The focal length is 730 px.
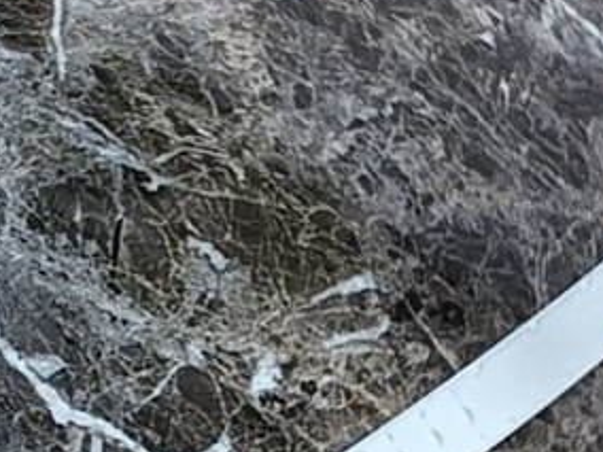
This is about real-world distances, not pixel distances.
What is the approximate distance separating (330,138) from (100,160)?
8.3 cm

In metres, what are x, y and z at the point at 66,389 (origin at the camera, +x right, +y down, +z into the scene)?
(-0.079, 0.056, 0.234)

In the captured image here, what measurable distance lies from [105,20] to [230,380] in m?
0.14

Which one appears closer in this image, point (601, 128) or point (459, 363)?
point (459, 363)

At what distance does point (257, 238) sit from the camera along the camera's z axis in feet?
0.82

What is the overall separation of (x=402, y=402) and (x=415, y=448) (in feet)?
0.06

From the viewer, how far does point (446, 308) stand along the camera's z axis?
0.832ft

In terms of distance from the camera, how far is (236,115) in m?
0.26

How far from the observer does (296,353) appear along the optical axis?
0.803 feet

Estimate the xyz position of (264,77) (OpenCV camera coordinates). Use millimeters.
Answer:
(-13, -55, 264)

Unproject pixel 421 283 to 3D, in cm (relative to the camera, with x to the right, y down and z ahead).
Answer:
(4.2, 2.0, 25.4)

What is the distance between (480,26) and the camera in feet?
0.91

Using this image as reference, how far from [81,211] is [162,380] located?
0.07 m

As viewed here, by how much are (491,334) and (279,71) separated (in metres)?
0.12

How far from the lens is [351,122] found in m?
0.26

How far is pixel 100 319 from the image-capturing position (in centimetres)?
24.0

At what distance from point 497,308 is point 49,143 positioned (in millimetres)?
172

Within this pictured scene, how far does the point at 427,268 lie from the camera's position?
0.839 feet

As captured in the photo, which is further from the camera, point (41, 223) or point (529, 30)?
point (529, 30)

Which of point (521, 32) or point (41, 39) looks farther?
point (521, 32)

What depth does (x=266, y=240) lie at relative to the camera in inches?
9.91
